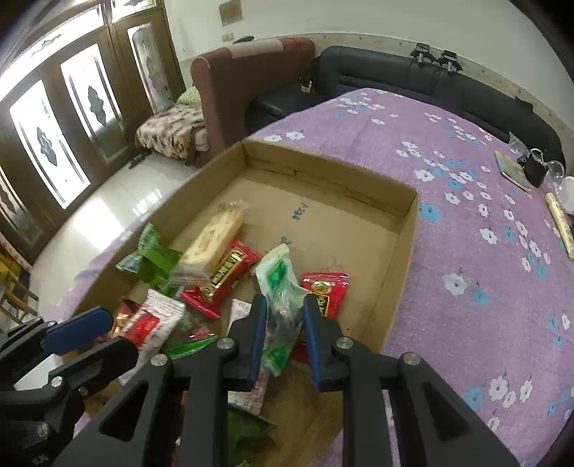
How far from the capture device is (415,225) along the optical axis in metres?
0.143

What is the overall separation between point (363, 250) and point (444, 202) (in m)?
0.131

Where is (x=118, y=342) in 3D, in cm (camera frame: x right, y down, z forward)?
(-7.4, 4.4, 6.9)

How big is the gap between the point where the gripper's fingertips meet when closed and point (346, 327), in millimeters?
47

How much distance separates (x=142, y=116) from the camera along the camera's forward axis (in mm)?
2029

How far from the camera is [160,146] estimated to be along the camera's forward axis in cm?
163.4

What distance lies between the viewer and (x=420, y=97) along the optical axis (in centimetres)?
87.5

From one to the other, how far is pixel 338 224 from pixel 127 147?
118.60 inches

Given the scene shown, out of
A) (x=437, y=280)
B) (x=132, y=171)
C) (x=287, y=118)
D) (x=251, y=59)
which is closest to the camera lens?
(x=437, y=280)

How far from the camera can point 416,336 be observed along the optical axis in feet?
0.421

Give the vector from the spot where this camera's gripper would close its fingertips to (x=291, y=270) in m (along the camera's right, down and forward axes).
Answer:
(0.003, -0.019, 0.013)

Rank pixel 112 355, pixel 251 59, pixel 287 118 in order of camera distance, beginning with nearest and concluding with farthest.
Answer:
pixel 112 355 < pixel 287 118 < pixel 251 59

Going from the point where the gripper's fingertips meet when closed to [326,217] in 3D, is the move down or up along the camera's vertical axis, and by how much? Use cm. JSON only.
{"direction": "up", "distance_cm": 6.0}

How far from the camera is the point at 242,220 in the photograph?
0.187 meters

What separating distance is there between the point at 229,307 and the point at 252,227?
0.250ft

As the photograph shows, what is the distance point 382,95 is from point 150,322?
62.7 centimetres

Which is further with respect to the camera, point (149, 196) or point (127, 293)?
point (149, 196)

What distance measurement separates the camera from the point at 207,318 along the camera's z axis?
144mm

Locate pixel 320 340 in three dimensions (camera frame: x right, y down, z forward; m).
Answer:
(0.014, 0.037, 0.078)

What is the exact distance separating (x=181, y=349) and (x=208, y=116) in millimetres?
1304

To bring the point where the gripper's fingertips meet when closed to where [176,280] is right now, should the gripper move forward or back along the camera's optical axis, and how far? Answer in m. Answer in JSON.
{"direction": "forward", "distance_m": 0.020}

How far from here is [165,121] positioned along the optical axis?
63.98 inches

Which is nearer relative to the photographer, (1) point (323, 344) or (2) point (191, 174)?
(1) point (323, 344)

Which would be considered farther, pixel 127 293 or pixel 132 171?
pixel 132 171

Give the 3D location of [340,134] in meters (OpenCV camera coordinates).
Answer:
(0.083, -0.162, 0.295)

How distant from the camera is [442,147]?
10.94 inches

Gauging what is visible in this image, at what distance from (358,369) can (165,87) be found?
3.345 metres
